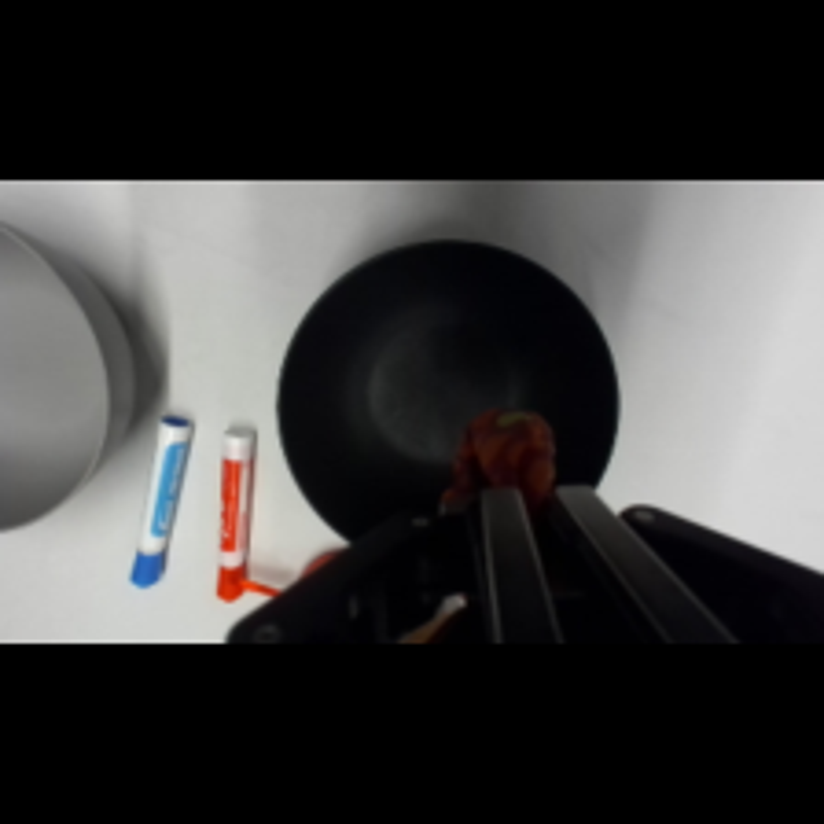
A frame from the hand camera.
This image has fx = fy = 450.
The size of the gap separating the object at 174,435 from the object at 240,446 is 0.022m.
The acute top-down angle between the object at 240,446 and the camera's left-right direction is 81°.
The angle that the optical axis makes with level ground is 78°.
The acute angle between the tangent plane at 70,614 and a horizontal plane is 0°.
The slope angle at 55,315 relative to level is 1°.
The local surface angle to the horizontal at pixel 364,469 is 56°.
